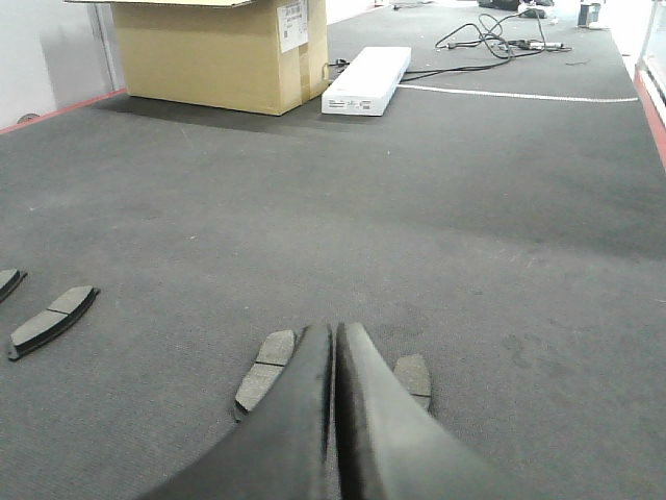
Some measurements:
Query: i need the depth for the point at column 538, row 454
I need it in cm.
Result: 38.7 centimeters from the camera.
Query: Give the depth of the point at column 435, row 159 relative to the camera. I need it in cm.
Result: Approximately 91.6 centimeters.
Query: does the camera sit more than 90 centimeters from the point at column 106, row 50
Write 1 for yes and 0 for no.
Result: 1
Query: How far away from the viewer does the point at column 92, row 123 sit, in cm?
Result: I'd estimate 114.7 centimeters.
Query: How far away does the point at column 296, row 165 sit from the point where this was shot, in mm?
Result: Around 904 millimeters.
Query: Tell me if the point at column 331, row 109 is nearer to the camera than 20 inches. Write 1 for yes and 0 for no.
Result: 0
